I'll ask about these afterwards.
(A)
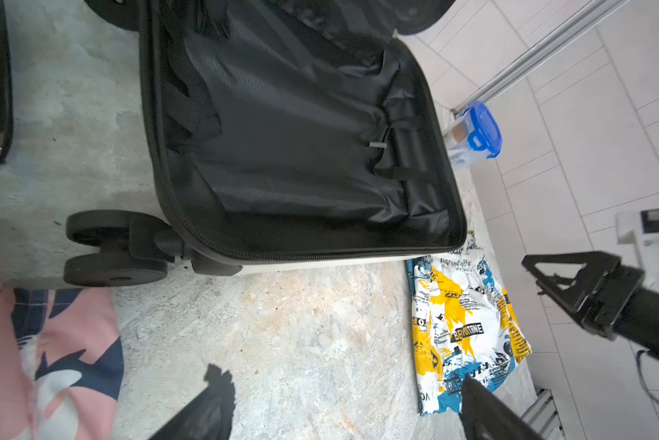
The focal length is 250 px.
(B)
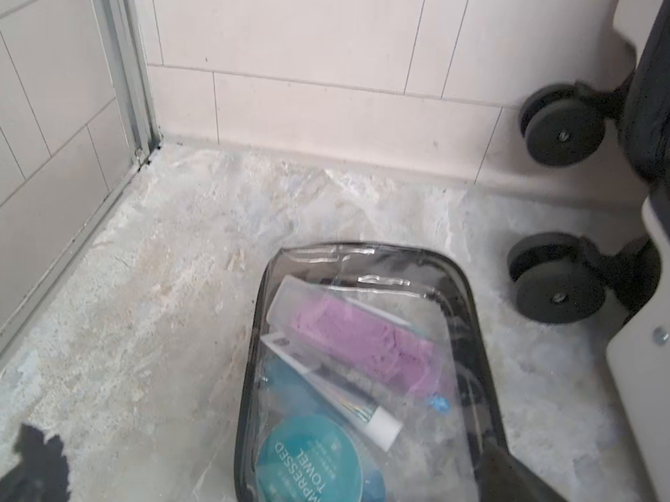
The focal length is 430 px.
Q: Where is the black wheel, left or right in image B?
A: Right
